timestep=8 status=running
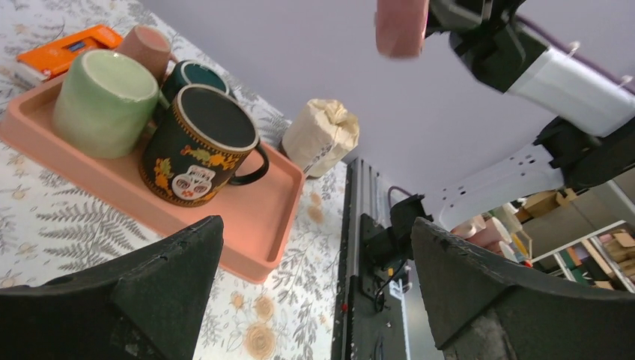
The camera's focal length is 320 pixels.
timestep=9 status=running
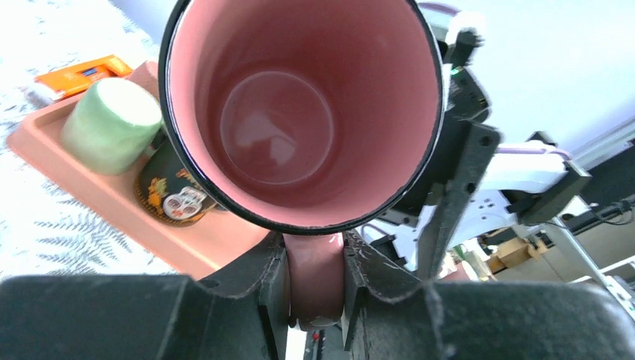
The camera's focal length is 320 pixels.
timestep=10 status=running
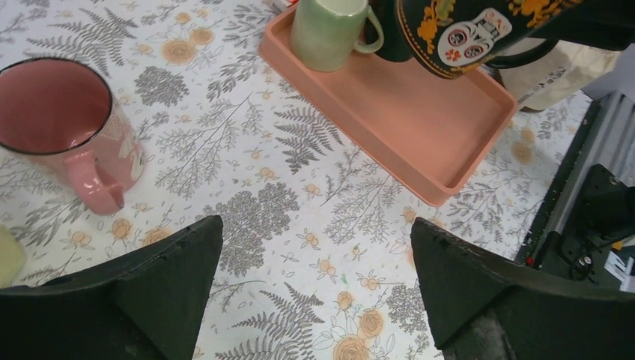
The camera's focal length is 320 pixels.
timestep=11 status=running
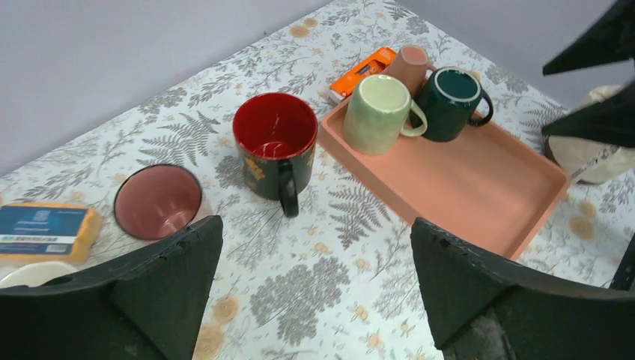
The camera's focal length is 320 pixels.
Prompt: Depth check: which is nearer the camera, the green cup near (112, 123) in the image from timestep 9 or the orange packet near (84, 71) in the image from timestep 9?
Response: The green cup.

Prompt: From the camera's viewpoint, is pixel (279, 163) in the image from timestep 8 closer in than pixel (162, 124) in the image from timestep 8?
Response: No.

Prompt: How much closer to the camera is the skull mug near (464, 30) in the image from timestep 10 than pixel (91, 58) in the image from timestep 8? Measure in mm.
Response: 61 mm.

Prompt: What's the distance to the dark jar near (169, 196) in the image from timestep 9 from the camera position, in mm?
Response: Approximately 391 mm.

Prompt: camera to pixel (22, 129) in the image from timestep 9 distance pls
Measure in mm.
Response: Approximately 340 mm.

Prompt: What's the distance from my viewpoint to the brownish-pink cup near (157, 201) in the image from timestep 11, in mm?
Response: Approximately 363 mm.

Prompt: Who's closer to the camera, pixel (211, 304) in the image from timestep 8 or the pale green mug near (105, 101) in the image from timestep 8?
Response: The pale green mug near (105, 101) in the image from timestep 8.

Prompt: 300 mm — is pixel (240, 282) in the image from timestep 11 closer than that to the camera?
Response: No.

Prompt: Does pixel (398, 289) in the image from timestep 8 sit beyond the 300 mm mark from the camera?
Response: Yes.

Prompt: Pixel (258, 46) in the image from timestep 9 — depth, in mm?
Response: Approximately 132 mm.

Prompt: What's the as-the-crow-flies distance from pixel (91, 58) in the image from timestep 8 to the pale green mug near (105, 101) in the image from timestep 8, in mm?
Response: Approximately 49 mm.

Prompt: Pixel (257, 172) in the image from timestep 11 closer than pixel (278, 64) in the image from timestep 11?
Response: Yes.

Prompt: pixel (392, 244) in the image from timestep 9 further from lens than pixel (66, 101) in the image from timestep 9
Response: Yes.

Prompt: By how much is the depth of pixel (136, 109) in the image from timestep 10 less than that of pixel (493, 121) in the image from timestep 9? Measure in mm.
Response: 377 mm.

